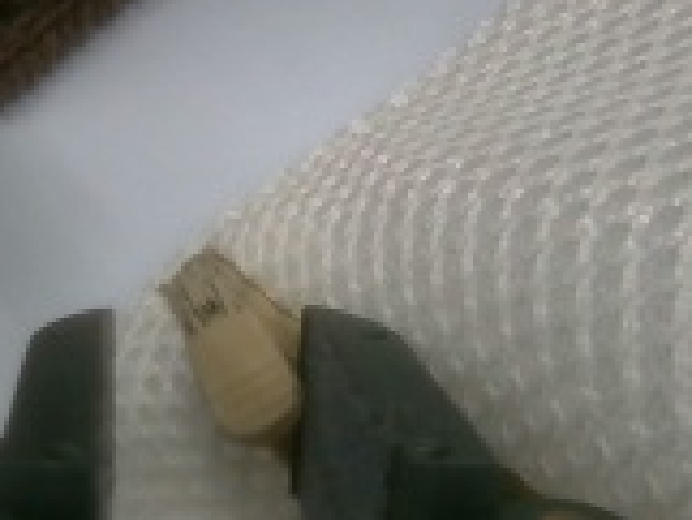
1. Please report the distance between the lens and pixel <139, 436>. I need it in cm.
10.1 cm
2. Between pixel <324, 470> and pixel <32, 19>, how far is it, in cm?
10.0 cm
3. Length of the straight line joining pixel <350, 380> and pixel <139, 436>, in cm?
3.2 cm
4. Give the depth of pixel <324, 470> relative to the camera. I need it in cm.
8.5 cm
